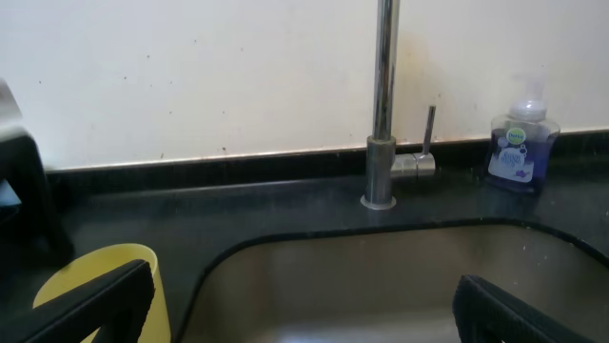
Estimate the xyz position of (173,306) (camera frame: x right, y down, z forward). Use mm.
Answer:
(-125, 128, 300)

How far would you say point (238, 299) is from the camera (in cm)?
38.3

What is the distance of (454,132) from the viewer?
0.51 meters

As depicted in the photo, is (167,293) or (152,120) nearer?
(167,293)

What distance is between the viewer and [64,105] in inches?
17.81

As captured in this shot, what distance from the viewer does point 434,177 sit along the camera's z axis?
51.0 cm

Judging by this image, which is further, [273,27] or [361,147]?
[361,147]

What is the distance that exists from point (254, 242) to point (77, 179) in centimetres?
31.6

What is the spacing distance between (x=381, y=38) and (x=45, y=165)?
1.738ft

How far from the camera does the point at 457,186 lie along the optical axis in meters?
0.48

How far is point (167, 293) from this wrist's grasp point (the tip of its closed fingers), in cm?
27.2

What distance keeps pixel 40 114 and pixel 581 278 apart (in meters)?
0.75

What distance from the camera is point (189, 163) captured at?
0.49 meters

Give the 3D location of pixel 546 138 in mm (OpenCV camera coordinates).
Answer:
(332, -49, 421)

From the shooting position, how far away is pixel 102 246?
393mm

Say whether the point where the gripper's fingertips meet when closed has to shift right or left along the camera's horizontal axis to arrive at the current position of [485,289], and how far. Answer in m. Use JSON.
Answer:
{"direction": "right", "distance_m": 0.049}

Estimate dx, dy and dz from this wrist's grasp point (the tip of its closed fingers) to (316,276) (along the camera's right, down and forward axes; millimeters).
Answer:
(18, 103, 321)

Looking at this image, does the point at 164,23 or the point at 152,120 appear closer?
the point at 164,23

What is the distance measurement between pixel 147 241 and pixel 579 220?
55.0 cm

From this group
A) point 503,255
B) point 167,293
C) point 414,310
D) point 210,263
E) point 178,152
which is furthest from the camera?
point 178,152

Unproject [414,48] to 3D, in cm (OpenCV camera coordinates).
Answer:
(16.3, -18.5, 45.5)

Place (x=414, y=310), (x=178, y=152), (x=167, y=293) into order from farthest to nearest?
1. (x=178, y=152)
2. (x=414, y=310)
3. (x=167, y=293)

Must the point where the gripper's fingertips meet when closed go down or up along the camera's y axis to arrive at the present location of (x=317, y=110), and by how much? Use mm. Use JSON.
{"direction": "up", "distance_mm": 133}

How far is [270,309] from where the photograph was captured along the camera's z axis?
0.42 metres

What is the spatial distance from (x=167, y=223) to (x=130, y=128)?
0.16 meters

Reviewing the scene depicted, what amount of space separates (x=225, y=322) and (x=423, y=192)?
0.33m

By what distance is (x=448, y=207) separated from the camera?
43.3 cm
